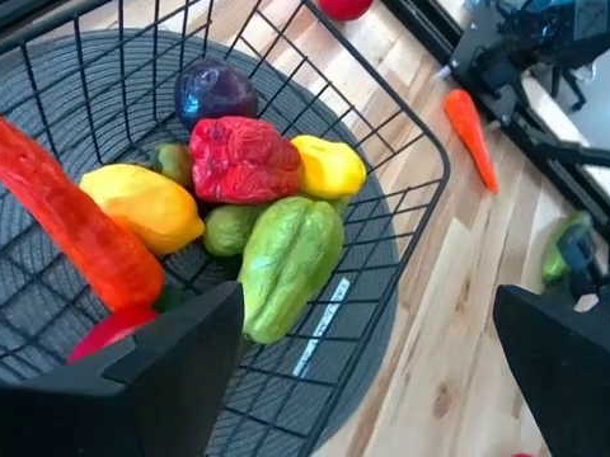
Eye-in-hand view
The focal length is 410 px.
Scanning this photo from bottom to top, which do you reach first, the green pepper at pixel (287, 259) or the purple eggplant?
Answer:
the green pepper
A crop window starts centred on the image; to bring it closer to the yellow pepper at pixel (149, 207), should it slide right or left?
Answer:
left
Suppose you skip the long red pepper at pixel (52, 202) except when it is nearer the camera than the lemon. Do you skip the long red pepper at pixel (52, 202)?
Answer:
no
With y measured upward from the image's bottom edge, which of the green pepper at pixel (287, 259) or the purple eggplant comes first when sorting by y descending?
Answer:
the purple eggplant
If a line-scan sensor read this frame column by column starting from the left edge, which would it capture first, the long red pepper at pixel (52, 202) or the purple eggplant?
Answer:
the long red pepper
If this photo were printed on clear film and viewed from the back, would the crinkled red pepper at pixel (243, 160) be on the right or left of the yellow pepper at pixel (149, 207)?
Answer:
left
